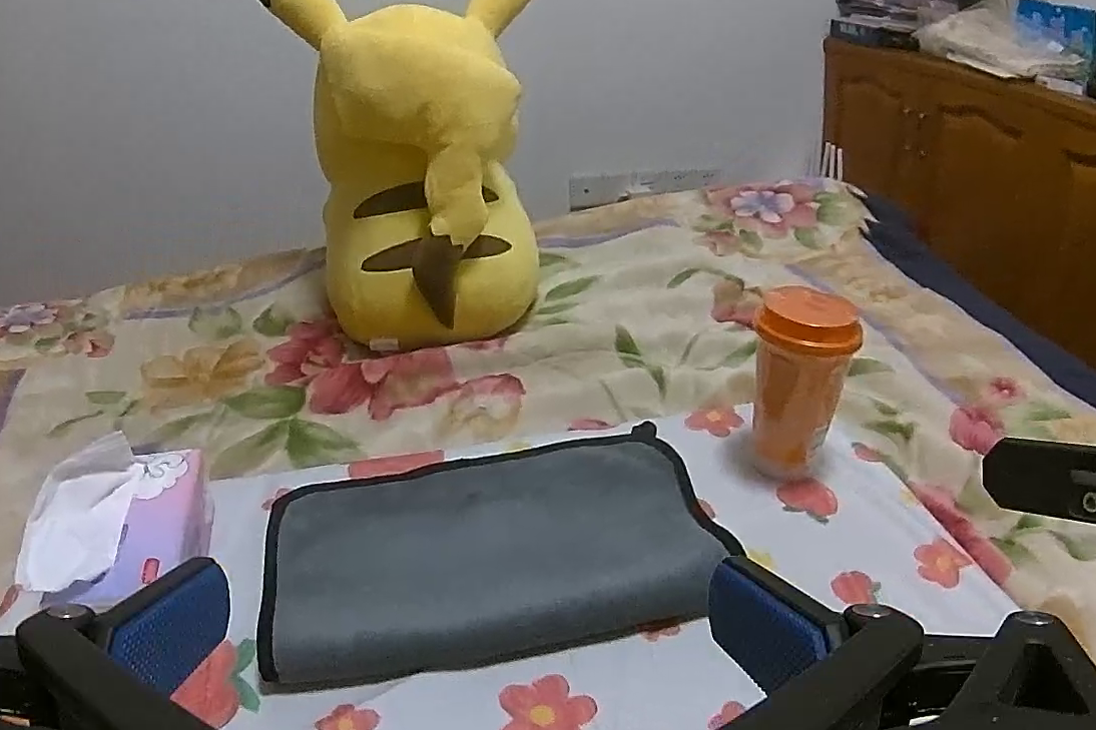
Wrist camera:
### Real-world size check: is the grey towel seen at <503, 555> or the orange cup larger?
A) the grey towel B) the orange cup
A) the grey towel

### To get to the yellow plush toy, must the orange cup move right or left in the picture?
A) left B) right
A) left

### what's the camera-frame offset from the grey towel seen at <503, 555> to the light flowered cloth seen at <235, 365> (left/right, up/down, forward/back)?
A) right by 28.4 cm, up by 13.5 cm, forward by 32.6 cm B) left by 28.4 cm, down by 13.5 cm, forward by 32.6 cm C) right by 28.4 cm, down by 13.5 cm, forward by 32.6 cm D) left by 28.4 cm, up by 13.5 cm, forward by 32.6 cm
D) left by 28.4 cm, up by 13.5 cm, forward by 32.6 cm

### In the camera image, is the light flowered cloth seen at <235, 365> up or down from the yellow plush toy?
A) down B) up
A) down

### Using the orange cup as the origin, is the grey towel seen at <503, 555> up or down along the image's vertical axis?
A) down B) up
A) down

### Can you tell whether the light flowered cloth seen at <235, 365> is farther from the camera or closer to it than the orange cup?
A) farther B) closer
A) farther

